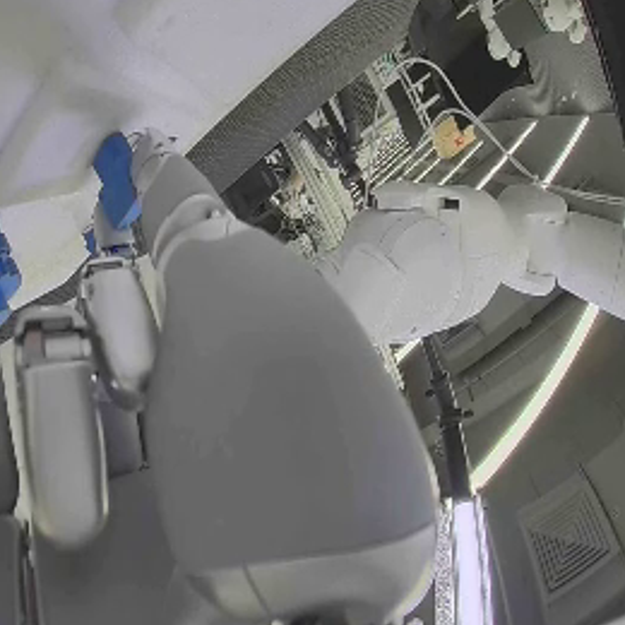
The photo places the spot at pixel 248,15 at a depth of 11.2 centimeters.
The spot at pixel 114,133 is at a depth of 11.1 centimeters.
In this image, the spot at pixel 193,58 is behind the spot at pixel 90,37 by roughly 5.3 centimeters.
